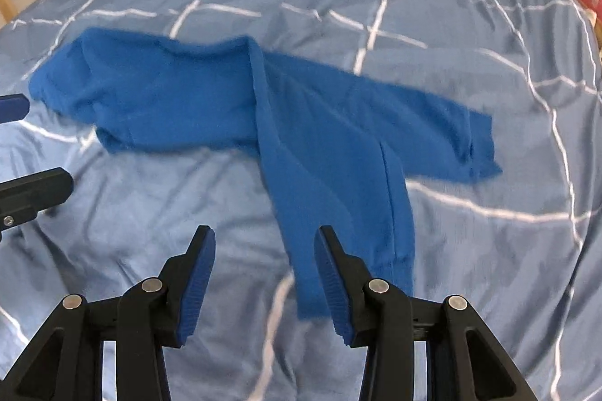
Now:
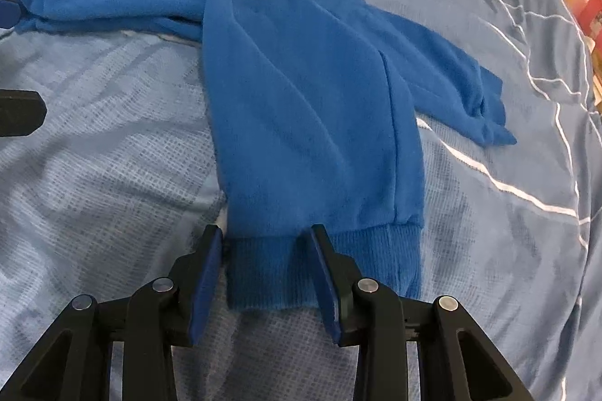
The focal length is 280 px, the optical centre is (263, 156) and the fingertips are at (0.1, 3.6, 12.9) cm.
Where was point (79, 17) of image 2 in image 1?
[166, 146]
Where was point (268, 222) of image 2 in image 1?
[314, 271]
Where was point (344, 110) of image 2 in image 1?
[357, 194]
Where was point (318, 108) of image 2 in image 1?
[341, 196]
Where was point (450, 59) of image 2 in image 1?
[442, 117]
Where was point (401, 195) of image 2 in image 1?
[398, 241]
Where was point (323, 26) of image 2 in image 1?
[339, 133]
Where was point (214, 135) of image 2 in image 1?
[280, 223]
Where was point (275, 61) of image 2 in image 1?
[309, 170]
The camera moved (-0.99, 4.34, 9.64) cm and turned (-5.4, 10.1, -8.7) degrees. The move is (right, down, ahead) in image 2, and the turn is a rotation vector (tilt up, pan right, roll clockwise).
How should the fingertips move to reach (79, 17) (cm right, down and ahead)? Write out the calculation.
In image 1: (166, 146)
Lens distortion: too large to triangulate
Estimated depth: about 14.3 cm
Right of the camera: about -12.7 cm
Down from the camera: about -9.6 cm
Offset = (right, down, depth) - fingertips = (-12.7, -9.6, 14.3) - (0.1, 3.6, 12.9) = (-12.8, -13.2, 1.4) cm
Is that point where the fingertips would close? no
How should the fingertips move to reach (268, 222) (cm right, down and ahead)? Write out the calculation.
In image 1: (314, 271)
Lens distortion: too large to triangulate
Estimated depth: about 11.3 cm
Right of the camera = (x - centre x) * depth / focal length = (268 - 263) * 11.3 / 280 = 0.2 cm
Down from the camera = (y - centre y) * depth / focal length = (222 - 156) * 11.3 / 280 = 2.7 cm
Offset = (right, down, depth) - fingertips = (0.2, 2.7, 11.3) - (0.1, 3.6, 12.9) = (0.1, -0.9, -1.6) cm
Is that point where the fingertips would close? maybe
